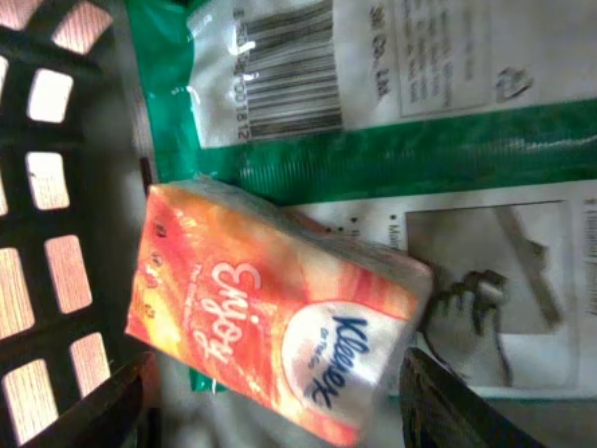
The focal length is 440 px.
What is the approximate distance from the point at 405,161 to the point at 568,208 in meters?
0.041

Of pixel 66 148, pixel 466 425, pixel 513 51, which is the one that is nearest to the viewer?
pixel 466 425

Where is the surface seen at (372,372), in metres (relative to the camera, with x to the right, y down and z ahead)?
(0.015, 0.030, 0.089)

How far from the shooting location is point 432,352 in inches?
4.83

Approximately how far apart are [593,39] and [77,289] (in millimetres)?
165

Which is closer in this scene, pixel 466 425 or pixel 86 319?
pixel 466 425

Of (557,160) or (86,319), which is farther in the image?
(86,319)

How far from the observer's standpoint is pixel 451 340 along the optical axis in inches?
4.74

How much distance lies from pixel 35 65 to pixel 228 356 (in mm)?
105

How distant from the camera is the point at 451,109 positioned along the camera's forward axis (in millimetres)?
113

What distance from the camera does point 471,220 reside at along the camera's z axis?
11.5cm

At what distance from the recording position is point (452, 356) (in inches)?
4.79

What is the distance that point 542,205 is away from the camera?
110 millimetres

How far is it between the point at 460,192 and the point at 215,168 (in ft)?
0.235

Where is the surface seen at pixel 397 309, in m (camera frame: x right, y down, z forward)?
(0.019, 0.016, 0.085)

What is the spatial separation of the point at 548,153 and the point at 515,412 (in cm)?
7.6

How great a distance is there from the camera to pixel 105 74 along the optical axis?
0.145m

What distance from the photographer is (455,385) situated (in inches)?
3.13

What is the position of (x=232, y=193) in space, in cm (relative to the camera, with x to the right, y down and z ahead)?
(-1.8, -0.8, 11.6)

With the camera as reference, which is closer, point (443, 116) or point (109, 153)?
point (443, 116)

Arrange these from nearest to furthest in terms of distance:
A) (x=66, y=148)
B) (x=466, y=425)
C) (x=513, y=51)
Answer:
(x=466, y=425) → (x=513, y=51) → (x=66, y=148)

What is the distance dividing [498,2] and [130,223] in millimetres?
134

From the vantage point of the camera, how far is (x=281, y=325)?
9.3 centimetres
